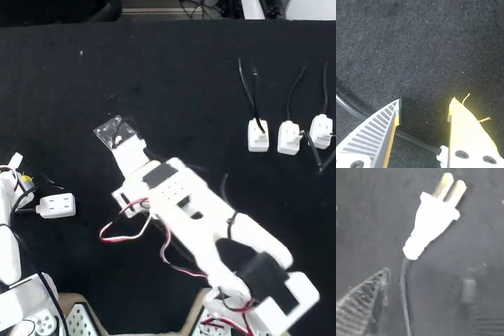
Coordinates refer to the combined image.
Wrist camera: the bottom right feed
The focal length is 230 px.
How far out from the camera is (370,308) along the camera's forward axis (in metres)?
0.097

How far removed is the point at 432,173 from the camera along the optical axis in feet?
0.449

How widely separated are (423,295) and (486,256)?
4.9 cm

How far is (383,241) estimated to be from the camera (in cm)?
14.5

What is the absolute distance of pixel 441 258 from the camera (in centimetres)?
14.8

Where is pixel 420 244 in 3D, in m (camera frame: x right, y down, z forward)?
(0.000, -0.005, 0.142)

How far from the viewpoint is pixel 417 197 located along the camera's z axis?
5.50 inches

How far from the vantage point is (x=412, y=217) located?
14.2cm

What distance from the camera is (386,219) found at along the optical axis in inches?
5.60

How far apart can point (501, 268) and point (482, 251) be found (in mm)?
17

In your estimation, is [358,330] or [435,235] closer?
[358,330]

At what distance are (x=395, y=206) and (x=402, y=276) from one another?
0.150ft

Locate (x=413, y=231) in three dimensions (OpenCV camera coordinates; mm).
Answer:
(-4, -13, 142)

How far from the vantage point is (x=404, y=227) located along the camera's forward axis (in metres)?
0.144

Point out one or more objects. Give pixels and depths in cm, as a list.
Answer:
- white two-prong plug (432,222): 13.8 cm
